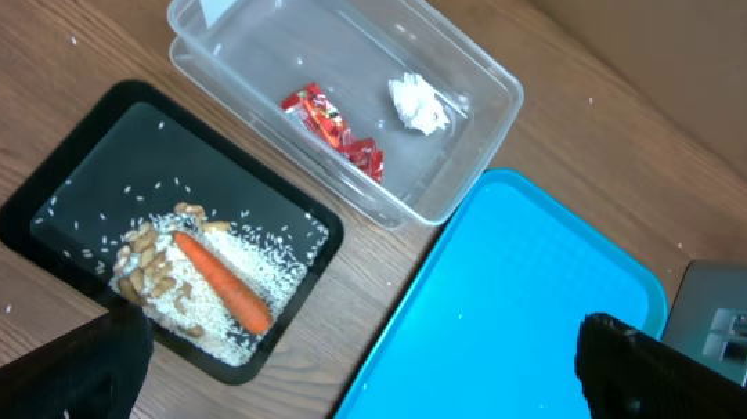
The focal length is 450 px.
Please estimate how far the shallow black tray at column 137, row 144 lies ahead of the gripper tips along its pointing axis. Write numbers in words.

Thirty-five centimetres.

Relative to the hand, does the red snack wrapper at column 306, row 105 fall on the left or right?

Left.

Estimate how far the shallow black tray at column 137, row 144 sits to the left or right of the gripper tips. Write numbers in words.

Left by twenty-three centimetres.

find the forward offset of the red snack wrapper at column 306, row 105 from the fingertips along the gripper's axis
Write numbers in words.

Thirty-nine centimetres.

